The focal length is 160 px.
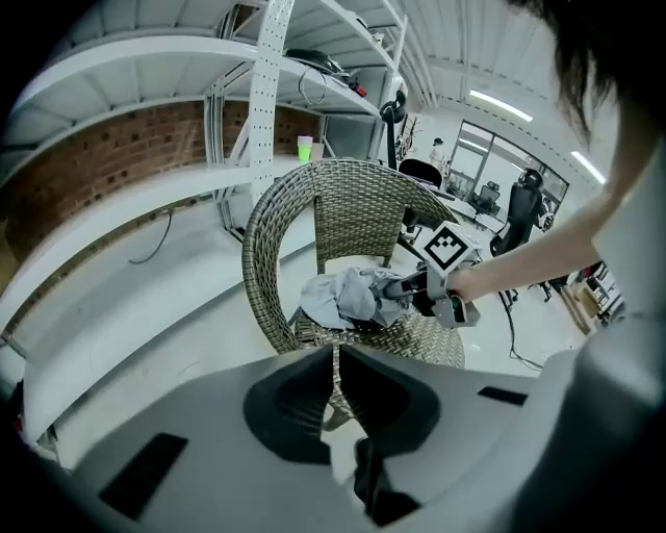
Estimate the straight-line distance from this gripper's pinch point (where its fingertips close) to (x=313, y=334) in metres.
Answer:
0.226

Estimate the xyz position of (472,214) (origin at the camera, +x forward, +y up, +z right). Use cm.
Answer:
(326.9, 145.4, 371.1)

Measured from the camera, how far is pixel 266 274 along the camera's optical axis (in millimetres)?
224

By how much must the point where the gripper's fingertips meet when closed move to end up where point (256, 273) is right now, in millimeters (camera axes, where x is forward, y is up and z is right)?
(85, 48, -111)

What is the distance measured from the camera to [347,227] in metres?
0.420

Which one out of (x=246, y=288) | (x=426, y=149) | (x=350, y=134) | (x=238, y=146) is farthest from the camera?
(x=426, y=149)

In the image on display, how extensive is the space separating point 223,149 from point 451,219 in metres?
1.281

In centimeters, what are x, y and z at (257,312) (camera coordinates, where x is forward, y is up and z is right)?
(18.2, -5.5, -9.6)

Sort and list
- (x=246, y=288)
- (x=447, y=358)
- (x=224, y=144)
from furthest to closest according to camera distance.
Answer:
1. (x=224, y=144)
2. (x=447, y=358)
3. (x=246, y=288)

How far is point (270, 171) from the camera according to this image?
1.743 feet

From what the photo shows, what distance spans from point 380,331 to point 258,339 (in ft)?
1.853

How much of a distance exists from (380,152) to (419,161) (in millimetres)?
390

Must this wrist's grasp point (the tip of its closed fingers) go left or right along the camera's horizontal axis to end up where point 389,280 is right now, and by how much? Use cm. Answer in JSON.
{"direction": "right", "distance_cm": 11.8}

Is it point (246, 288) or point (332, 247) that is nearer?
point (246, 288)

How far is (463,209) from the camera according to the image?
342.9cm

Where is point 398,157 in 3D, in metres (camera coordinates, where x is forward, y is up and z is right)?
(2.080, 1.769, 1.010)

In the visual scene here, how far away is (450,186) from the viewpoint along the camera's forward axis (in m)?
3.499

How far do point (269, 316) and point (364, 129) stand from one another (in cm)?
156.7

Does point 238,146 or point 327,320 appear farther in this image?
point 238,146

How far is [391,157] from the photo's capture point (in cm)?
78.1

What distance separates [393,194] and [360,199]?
0.343ft

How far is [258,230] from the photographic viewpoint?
218 mm

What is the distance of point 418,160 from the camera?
46.77 inches

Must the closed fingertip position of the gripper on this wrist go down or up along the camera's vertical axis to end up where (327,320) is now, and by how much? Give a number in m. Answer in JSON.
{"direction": "down", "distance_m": 0.058}

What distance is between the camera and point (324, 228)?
384mm

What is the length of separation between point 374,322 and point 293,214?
297 millimetres

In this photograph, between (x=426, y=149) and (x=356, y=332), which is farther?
(x=426, y=149)
